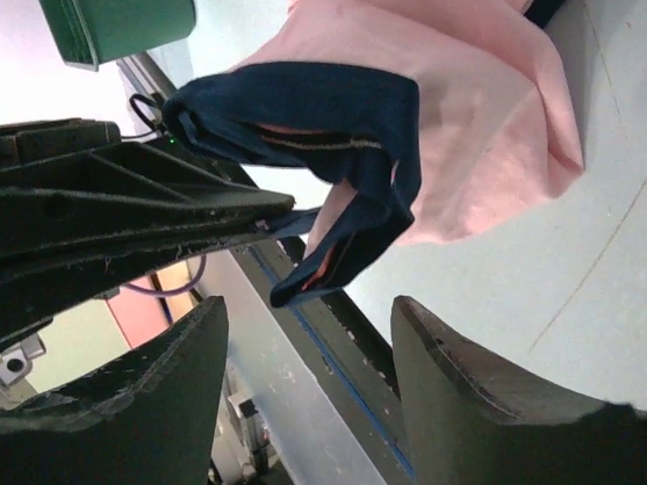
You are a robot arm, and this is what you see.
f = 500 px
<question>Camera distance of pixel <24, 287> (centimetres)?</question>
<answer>15 centimetres</answer>
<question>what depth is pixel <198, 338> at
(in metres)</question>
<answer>0.10 metres</answer>
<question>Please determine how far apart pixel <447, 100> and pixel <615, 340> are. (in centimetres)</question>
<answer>10 centimetres</answer>
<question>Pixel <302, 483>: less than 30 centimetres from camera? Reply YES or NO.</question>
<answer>NO</answer>
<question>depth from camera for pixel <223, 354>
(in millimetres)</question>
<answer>132 millimetres</answer>
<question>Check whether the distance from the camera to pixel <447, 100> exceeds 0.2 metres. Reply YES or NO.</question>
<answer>NO</answer>
